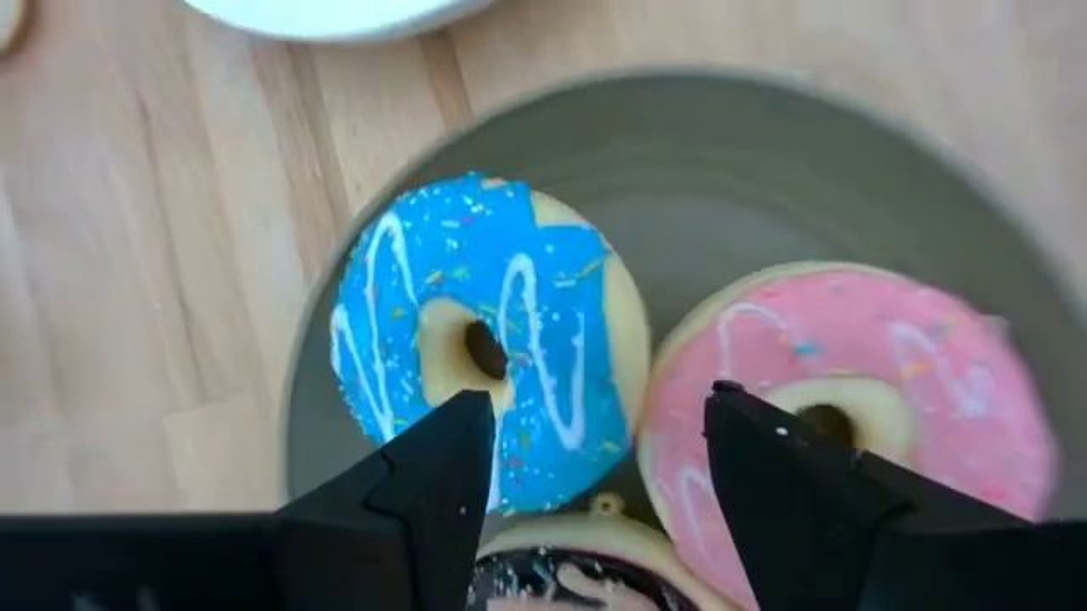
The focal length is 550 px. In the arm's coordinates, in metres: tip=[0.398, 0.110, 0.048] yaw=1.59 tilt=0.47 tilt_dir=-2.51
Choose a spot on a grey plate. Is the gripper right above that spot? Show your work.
Grey plate: at (731, 177)
Going straight down, the gripper lands at: (605, 397)
Offset right in the picture ≈ 0.027 m
Offset up in the picture ≈ 0.052 m
Picture right, in the arm's axes = (cos(yaw), sin(yaw)) = (cos(1.59), sin(1.59)) = (-0.019, 1.000)
Picture up, in the arm's axes = (-sin(yaw), cos(yaw)) = (-1.000, -0.019)
Move = offset right × picture right + offset up × picture up = 0.027 × (-0.019, 1.000) + 0.052 × (-1.000, -0.019) = (-0.053, 0.026) m
New position = tip + move = (0.398, 0.110) + (-0.053, 0.026) = (0.345, 0.136) m
Distance to move = √((-0.053)² + 0.026²) = 0.059 m
Lined up (within 0.02 m)? 0.059 ≥ 0.02, so no
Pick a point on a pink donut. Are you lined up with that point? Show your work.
Pink donut: at (817, 323)
Going straight down, the gripper lands at: (605, 397)
Offset right in the picture ≈ 0.042 m
Offset up in the picture ≈ 0.015 m
Picture right, in the arm's axes = (cos(yaw), sin(yaw)) = (cos(1.59), sin(1.59)) = (-0.019, 1.000)
Picture up, in the arm's axes = (-sin(yaw), cos(yaw)) = (-1.000, -0.019)
Move = offset right × picture right + offset up × picture up = 0.042 × (-0.019, 1.000) + 0.015 × (-1.000, -0.019) = (-0.016, 0.042) m
New position = tip + move = (0.398, 0.110) + (-0.016, 0.042) = (0.382, 0.152) m
Distance to move = √((-0.016)² + 0.042²) = 0.045 m
Lined up (within 0.02 m)? 0.045 ≥ 0.02, so no
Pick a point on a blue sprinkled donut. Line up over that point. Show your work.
Blue sprinkled donut: at (478, 252)
Going straight down, the gripper lands at: (605, 397)
Offset right in the picture ≈ -0.026 m
Offset up in the picture ≈ 0.031 m
Picture right, in the arm's axes = (cos(yaw), sin(yaw)) = (cos(1.59), sin(1.59)) = (-0.019, 1.000)
Picture up, in the arm's axes = (-sin(yaw), cos(yaw)) = (-1.000, -0.019)
Move = offset right × picture right + offset up × picture up = -0.026 × (-0.019, 1.000) + 0.031 × (-1.000, -0.019) = (-0.031, -0.027) m
New position = tip + move = (0.398, 0.110) + (-0.031, -0.027) = (0.367, 0.083) m
Distance to move = √((-0.031)² + (-0.027)²) = 0.041 m
Lined up already (within 0.02 m)? 0.041 ≥ 0.02, so no
